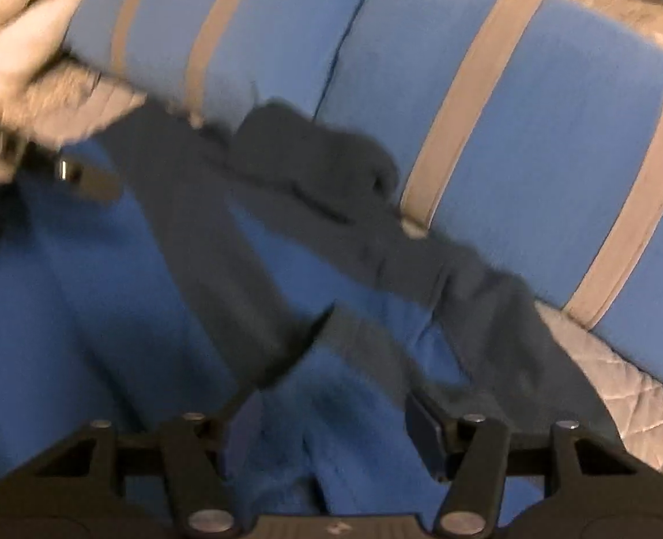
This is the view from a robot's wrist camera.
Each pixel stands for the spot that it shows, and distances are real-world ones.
1. Estimate the distance that separates point <505, 207> and point <391, 474>. Tell me briefly.
Between point <505, 207> and point <391, 474>, the distance is 301 millimeters.
2. How far back from the lens is point <188, 383>? Tell me briefly.
The camera sees point <188, 383> at a depth of 254 millimeters.
3. Okay, how far behind point <21, 139> does point <391, 474> sit? Use a full sentence.
With point <21, 139> set to zero depth, point <391, 474> sits at 69 millimeters.
4. Can you tell if point <439, 98> is more than 300 millimeters away from the camera?
Yes
5. Quick one: point <485, 337> or point <505, 207>, which is farther out from the camera? Use a full sentence.
Between point <505, 207> and point <485, 337>, the one lying at greater depth is point <505, 207>.
